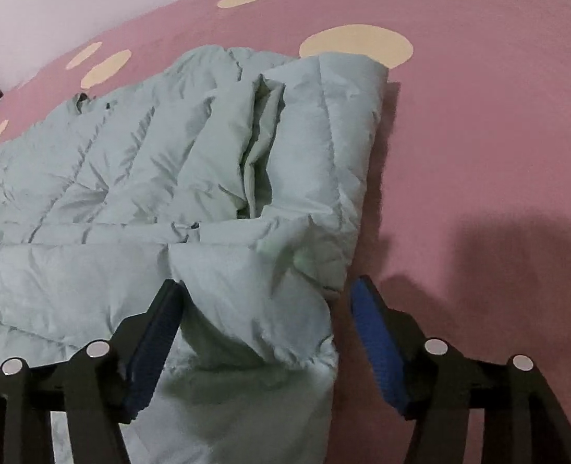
If you stretched a string from the surface at column 483, row 37 straight to the surface at column 72, row 322, how long would it be?
[a] 86.6 centimeters
[b] 39.3 centimeters
[c] 58.4 centimeters
b
Depth estimate for the surface at column 483, row 37, please.
[a] 35.9 centimeters
[b] 22.6 centimeters
[c] 57.0 centimeters
b
Does the surface at column 72, row 322 sit beyond the 6 centimeters mark from the camera?
[a] No
[b] Yes
b
what's the real distance the surface at column 424, row 220 to the surface at column 153, row 185
[a] 25.1 centimeters
[b] 15.7 centimeters
[c] 40.1 centimeters
[d] 64.1 centimeters
b
Find the distance between the surface at column 511, row 145 and the camera.
[a] 15.9 centimeters
[b] 10.4 centimeters
a
